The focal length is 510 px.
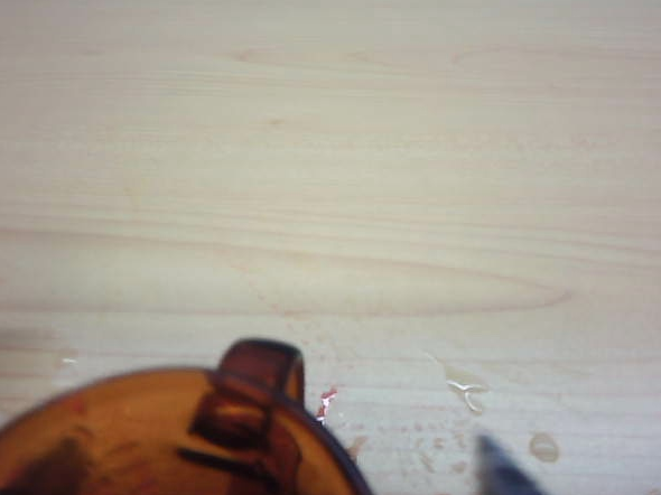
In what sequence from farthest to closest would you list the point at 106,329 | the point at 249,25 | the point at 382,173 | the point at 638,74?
the point at 249,25 > the point at 638,74 > the point at 382,173 > the point at 106,329

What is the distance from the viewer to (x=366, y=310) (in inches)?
6.47

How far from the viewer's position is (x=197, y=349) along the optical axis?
0.153 metres

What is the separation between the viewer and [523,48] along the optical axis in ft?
1.059

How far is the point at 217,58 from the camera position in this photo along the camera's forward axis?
313 millimetres

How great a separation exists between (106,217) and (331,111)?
124mm

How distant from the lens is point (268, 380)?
145 millimetres

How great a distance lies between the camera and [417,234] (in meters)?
0.192

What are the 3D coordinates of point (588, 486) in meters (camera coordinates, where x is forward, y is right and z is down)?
(0.124, 0.062, 0.058)

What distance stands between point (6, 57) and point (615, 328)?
1.173ft

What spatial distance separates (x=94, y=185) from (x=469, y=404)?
17.2 centimetres

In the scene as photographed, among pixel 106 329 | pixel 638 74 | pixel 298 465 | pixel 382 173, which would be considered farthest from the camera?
pixel 638 74

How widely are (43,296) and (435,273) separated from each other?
5.20 inches

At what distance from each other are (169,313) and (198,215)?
0.163ft

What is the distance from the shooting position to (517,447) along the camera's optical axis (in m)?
0.131

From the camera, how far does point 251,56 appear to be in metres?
0.316

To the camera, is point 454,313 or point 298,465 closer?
point 298,465

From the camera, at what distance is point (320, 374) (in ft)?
0.482

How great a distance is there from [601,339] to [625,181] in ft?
0.304

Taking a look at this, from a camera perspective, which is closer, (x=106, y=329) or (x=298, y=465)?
(x=298, y=465)

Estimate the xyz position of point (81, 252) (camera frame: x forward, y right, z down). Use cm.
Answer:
(18.5, -9.0, 0.2)

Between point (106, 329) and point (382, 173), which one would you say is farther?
point (382, 173)

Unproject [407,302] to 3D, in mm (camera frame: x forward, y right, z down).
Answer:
(167, 25, 18)
